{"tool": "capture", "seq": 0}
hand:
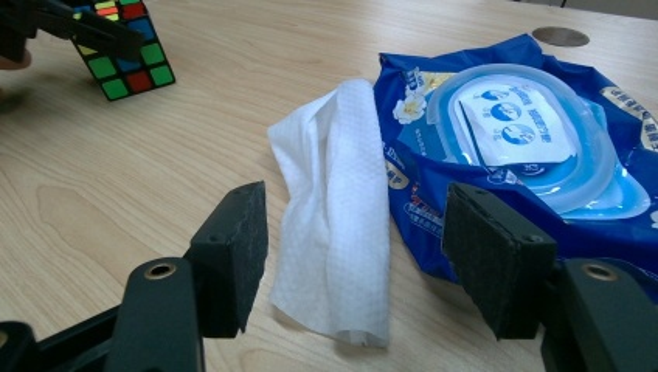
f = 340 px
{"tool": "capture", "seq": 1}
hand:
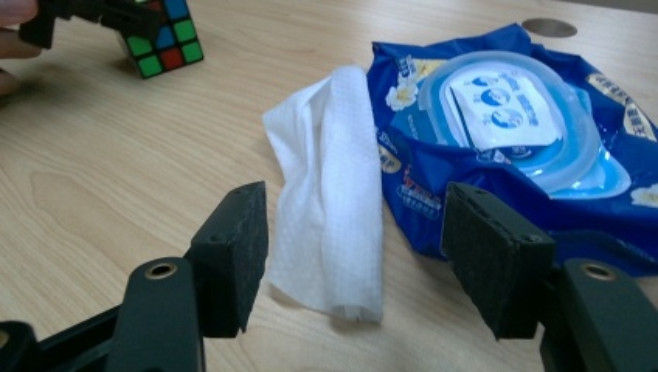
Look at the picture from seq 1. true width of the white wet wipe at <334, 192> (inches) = 2
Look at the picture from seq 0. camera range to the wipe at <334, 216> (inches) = 6
